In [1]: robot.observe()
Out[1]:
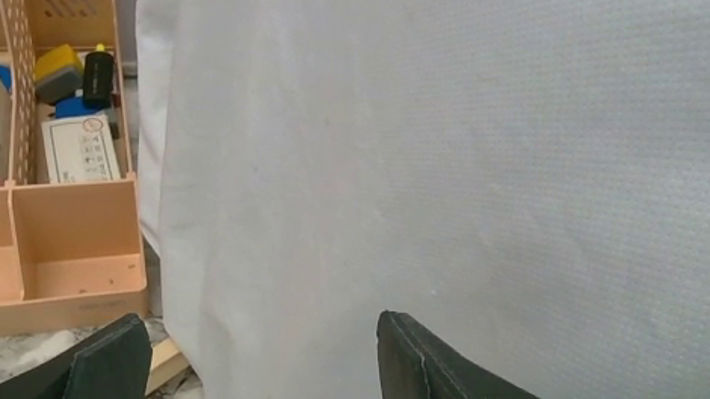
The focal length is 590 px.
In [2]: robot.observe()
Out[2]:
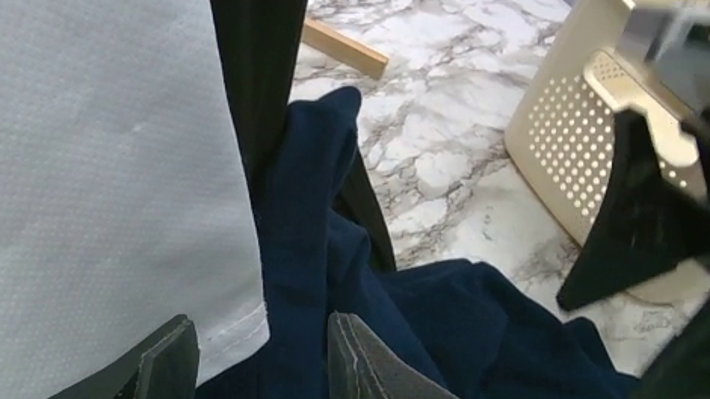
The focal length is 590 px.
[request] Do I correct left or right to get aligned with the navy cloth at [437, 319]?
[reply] Right.
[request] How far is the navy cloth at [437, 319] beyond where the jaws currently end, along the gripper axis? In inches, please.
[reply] 5.1 inches.
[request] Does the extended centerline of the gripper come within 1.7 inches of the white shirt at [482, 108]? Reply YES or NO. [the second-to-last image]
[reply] NO.
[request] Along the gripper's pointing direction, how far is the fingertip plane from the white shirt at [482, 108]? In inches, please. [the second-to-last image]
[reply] 1.7 inches.
